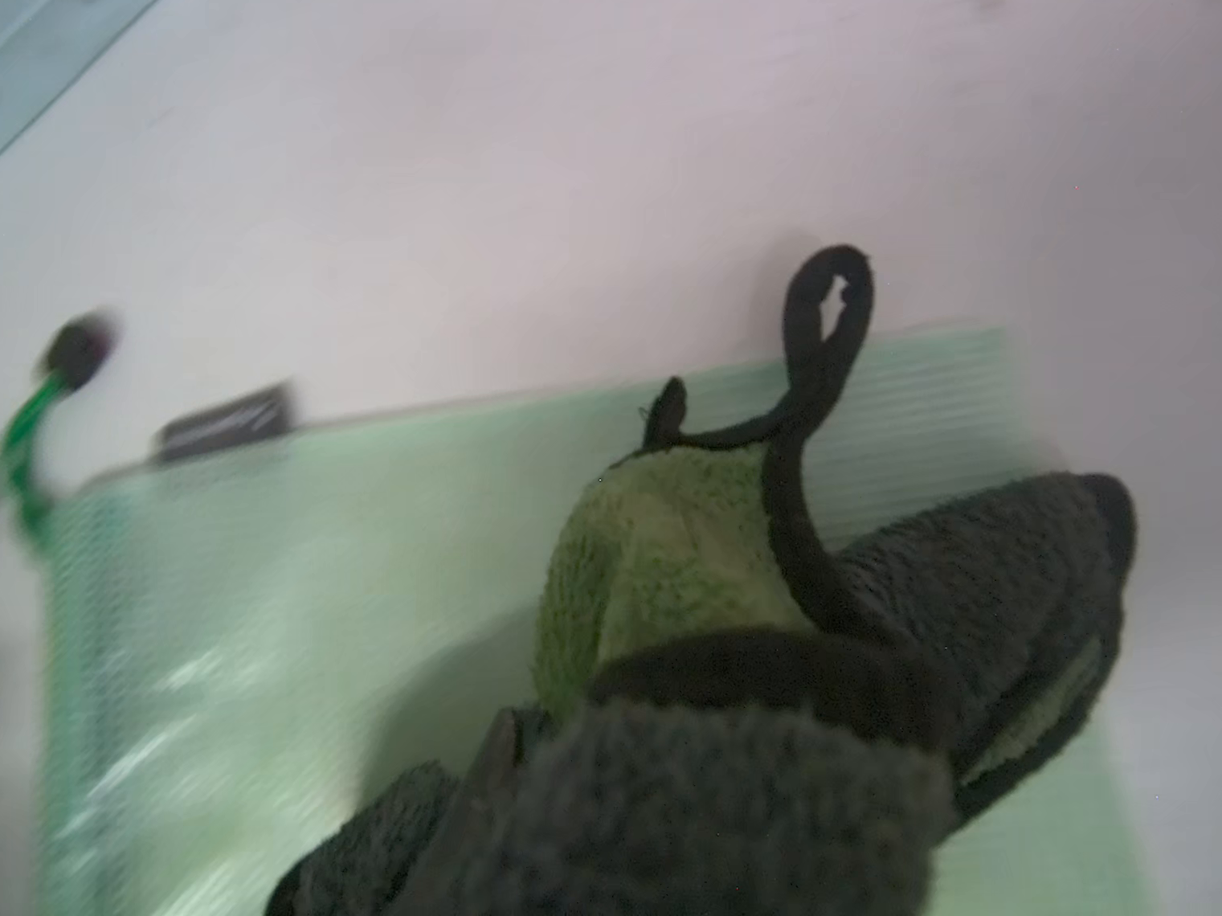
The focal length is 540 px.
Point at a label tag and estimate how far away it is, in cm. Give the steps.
Position in the image: (255, 419)
Edges: (156, 452), (289, 406)
Size in pixels = sqrt((289 - 156)**2 + (452 - 406)**2) = 141 px
Real size ~ 3.8 cm
Depth = focal length * real size / size in pixels = 540 * 3.8 / 141 = 14.6 cm
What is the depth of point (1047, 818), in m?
0.116
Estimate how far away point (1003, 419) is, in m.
0.125
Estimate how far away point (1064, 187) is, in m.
0.131
